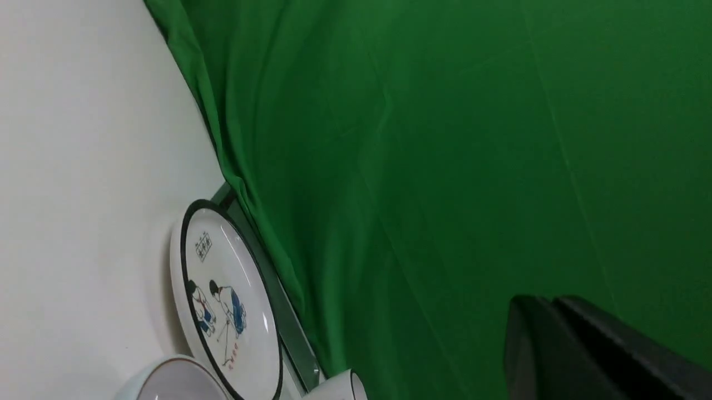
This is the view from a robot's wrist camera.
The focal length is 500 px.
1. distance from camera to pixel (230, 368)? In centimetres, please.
Somewhere near 41.6cm.
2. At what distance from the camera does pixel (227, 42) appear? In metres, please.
Around 0.592m.
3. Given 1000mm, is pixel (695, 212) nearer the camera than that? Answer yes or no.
yes
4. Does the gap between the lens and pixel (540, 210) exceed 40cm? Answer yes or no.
yes
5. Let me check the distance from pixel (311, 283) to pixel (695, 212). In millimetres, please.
I'd say 532mm.
